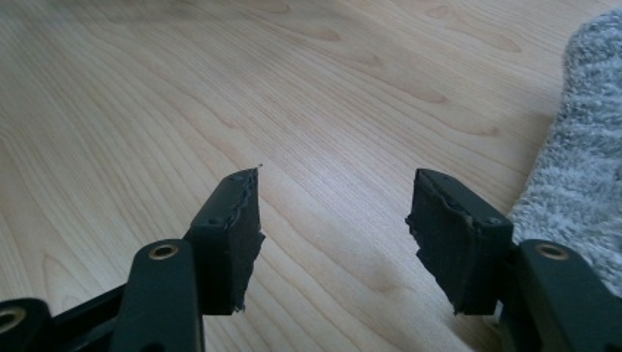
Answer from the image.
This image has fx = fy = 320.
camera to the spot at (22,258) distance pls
18.2 centimetres.
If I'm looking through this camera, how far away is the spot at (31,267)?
It's about 17.9 centimetres away.
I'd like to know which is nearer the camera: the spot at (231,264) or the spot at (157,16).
The spot at (231,264) is closer to the camera.
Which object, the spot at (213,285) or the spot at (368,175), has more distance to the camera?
the spot at (368,175)
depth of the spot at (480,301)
7.4 centimetres.
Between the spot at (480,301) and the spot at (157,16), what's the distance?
Around 29.2 centimetres.
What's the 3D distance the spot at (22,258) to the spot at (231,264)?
I get 18.9 centimetres.
